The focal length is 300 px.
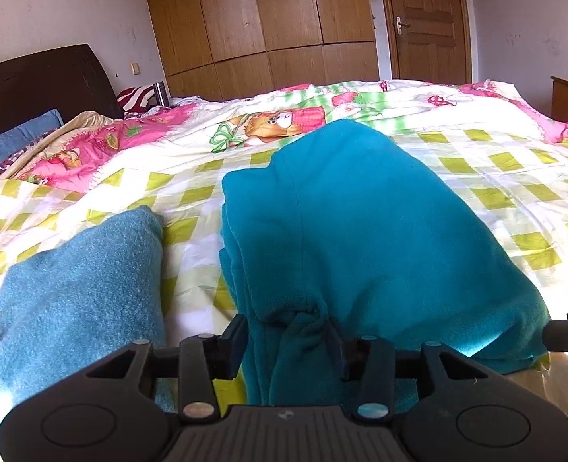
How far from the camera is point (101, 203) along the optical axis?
0.487 m

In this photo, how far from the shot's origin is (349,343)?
103 millimetres

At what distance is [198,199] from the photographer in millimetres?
445

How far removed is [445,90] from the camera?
0.823 m

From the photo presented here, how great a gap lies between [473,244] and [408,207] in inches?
2.58

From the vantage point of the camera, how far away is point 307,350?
0.497ft

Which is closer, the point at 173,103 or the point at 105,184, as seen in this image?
the point at 105,184

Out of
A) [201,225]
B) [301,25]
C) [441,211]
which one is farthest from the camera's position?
[301,25]

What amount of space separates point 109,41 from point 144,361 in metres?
1.961

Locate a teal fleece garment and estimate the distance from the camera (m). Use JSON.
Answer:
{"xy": [362, 232], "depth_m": 0.227}

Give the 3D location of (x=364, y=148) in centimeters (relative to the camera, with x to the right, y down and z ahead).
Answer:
(8.7, -9.0, 30.5)

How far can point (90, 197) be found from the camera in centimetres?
48.1

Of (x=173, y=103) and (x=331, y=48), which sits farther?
(x=331, y=48)

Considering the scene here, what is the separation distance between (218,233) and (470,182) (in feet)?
1.192

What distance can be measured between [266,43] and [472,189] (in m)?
2.040

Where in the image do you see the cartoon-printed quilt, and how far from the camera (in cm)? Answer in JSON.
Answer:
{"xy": [274, 125], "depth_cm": 62.7}

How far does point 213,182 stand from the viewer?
489 millimetres

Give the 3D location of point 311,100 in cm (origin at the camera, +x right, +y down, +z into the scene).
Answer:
(7.7, -37.5, 78.7)

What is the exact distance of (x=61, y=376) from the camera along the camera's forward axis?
5.43 inches

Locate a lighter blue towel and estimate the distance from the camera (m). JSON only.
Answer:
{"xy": [80, 288], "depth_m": 0.192}
